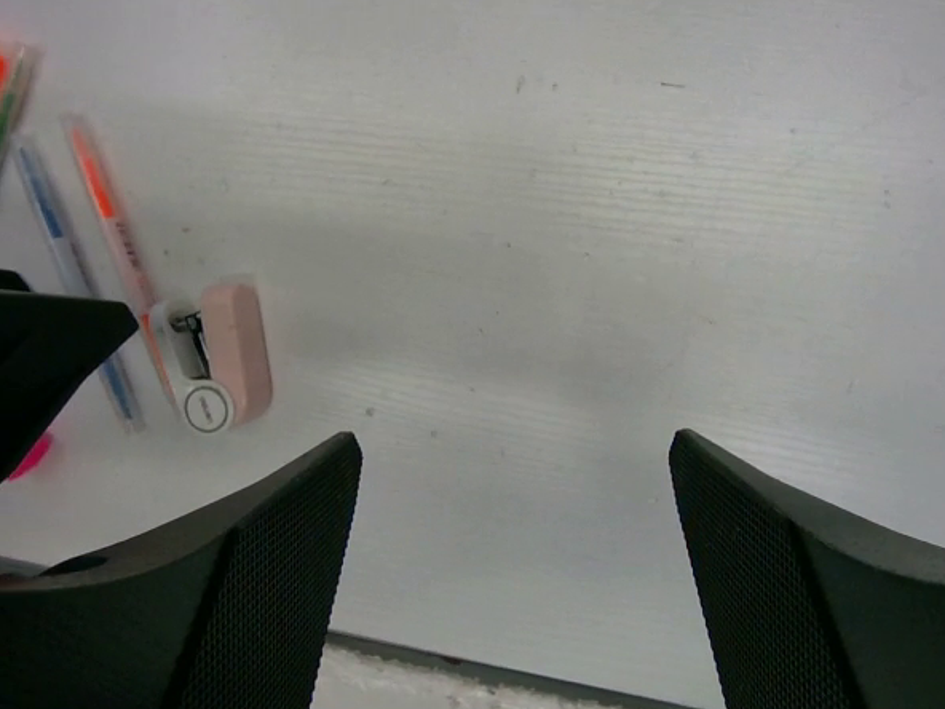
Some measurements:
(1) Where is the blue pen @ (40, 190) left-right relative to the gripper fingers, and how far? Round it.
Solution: Maybe 23 cm left.
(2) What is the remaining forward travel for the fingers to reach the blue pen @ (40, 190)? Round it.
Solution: 17 cm more.
